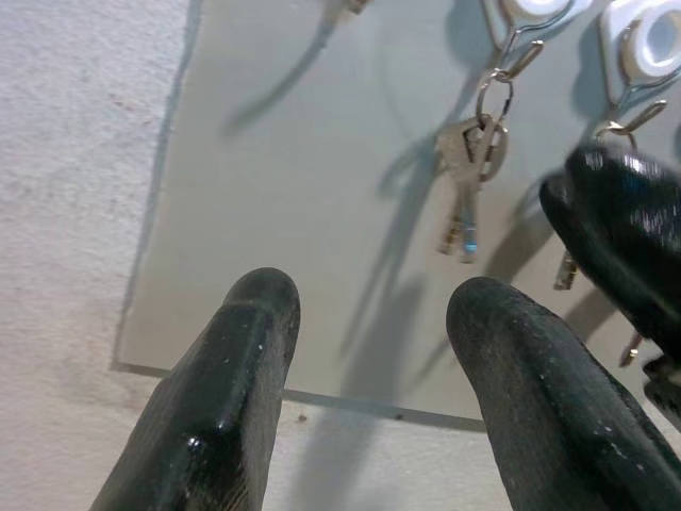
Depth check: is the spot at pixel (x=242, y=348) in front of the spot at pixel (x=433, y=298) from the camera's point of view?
Yep
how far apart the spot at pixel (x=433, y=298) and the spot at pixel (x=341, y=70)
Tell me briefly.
It comes to 10.7 cm.
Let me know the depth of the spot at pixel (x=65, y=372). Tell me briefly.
That's 18.5 cm.
